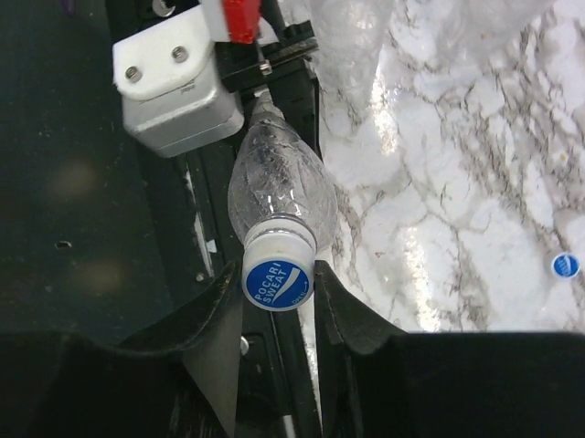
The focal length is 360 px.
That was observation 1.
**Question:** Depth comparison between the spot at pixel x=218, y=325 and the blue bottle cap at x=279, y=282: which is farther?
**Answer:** blue bottle cap at x=279, y=282

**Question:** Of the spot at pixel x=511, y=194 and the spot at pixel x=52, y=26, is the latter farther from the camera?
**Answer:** Yep

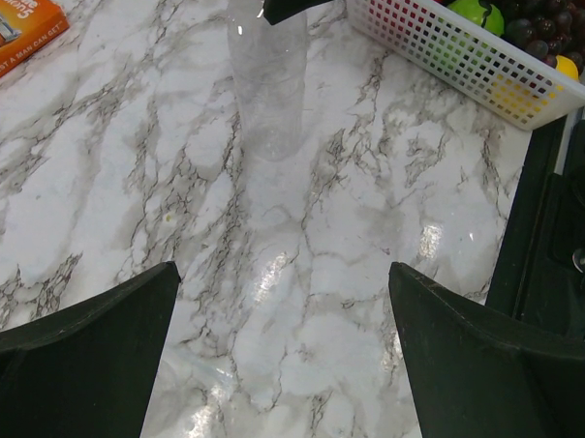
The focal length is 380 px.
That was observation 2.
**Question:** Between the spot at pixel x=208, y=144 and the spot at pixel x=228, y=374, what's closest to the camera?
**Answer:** spot at pixel x=228, y=374

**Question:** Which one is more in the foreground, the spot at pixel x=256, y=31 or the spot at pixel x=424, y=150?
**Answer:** spot at pixel x=256, y=31

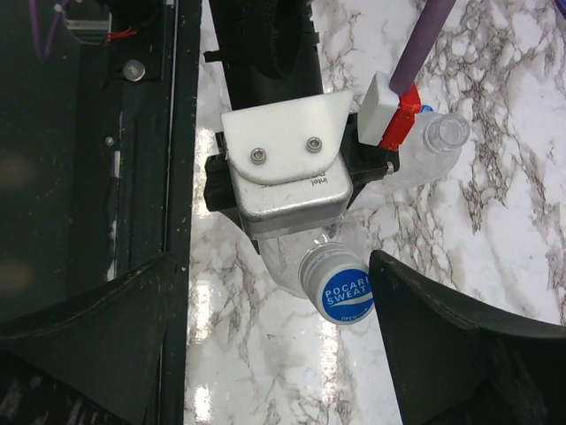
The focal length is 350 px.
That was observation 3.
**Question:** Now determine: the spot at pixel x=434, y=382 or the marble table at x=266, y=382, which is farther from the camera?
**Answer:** marble table at x=266, y=382

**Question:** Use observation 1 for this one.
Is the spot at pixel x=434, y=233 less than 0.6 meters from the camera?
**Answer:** Yep

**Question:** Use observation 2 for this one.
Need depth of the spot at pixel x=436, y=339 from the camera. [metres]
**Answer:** 0.100

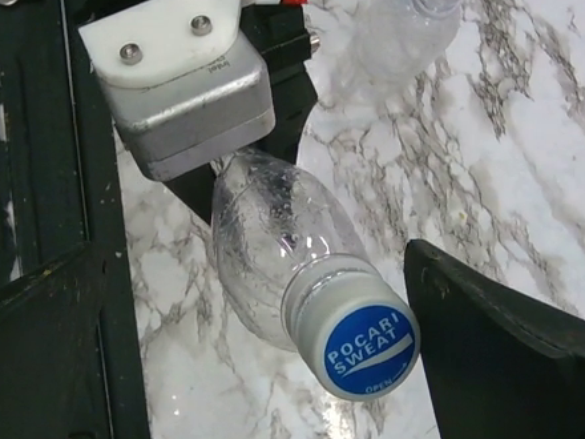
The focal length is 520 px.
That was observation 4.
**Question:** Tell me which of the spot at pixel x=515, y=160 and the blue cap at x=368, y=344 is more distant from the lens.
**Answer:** spot at pixel x=515, y=160

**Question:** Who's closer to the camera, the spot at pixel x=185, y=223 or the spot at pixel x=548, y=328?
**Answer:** spot at pixel x=548, y=328

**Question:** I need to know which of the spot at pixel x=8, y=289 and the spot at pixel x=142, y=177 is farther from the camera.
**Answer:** spot at pixel x=142, y=177

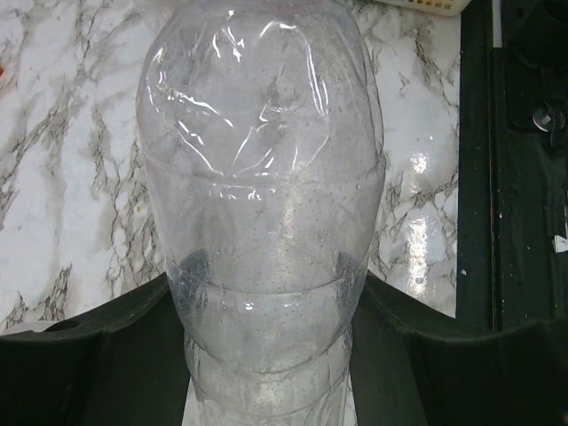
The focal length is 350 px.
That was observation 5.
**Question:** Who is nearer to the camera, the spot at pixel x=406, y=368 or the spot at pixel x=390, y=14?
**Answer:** spot at pixel x=406, y=368

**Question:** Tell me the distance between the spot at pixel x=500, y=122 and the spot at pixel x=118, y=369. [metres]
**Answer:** 0.414

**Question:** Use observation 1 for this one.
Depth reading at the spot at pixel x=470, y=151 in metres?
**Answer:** 0.401

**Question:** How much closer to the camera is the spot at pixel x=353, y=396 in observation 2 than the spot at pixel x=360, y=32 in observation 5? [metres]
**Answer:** 0.091

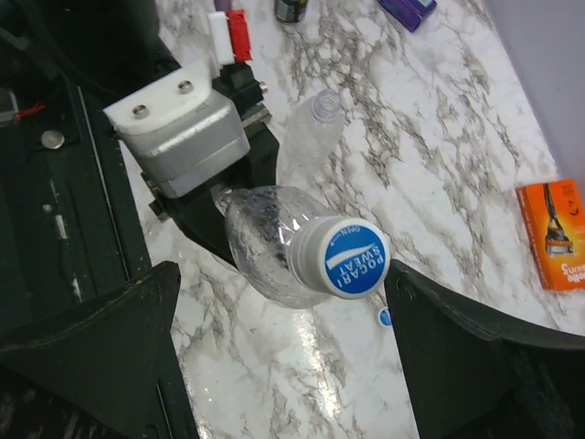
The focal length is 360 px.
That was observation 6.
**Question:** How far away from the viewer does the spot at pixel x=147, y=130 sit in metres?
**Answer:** 0.133

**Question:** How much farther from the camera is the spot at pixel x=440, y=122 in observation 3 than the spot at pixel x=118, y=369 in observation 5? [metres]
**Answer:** 0.190

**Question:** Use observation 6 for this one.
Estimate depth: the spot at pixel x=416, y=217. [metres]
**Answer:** 0.579

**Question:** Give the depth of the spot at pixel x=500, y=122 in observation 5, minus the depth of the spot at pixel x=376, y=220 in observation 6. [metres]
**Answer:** -0.204

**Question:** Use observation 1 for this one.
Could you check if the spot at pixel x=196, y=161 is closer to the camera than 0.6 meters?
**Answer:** Yep

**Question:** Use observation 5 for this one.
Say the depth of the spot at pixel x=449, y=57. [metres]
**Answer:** 0.396

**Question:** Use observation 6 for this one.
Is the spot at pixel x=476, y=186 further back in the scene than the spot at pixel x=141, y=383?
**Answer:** Yep

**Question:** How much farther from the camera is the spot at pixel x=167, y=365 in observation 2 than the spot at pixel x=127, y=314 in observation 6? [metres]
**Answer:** 0.230

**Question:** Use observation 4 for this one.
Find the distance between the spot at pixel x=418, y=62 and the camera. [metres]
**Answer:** 0.374

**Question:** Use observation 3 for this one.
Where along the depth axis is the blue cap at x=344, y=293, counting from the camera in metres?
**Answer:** 0.147

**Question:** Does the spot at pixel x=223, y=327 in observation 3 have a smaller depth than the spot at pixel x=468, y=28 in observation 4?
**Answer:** Yep

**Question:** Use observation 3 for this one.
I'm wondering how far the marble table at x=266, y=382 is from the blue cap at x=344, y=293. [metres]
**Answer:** 0.353

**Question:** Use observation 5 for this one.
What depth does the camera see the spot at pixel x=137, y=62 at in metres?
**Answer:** 0.441

